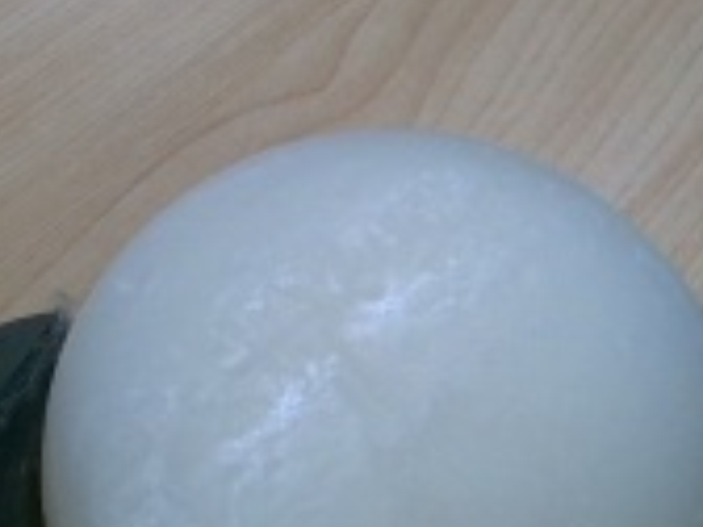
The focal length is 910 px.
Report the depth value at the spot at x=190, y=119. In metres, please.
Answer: Roughly 0.214 m from the viewpoint.
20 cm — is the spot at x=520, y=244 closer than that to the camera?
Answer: Yes
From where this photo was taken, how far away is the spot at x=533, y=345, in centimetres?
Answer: Looks like 7.3 cm.
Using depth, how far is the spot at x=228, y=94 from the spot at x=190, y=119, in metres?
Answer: About 0.011 m.
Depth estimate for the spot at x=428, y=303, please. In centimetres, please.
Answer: 7.4 cm, roughly.
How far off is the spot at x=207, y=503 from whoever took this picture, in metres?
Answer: It's roughly 0.068 m from the lens.
